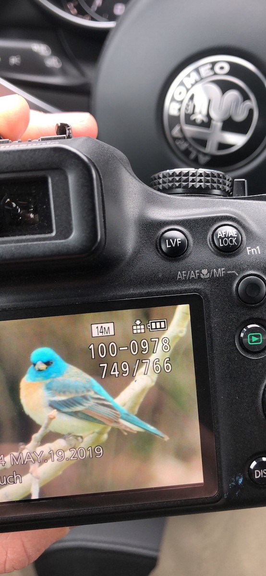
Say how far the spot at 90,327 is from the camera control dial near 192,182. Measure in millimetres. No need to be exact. ~48 millimetres
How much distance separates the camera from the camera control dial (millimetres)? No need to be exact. ~216 millimetres
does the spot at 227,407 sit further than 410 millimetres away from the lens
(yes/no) No
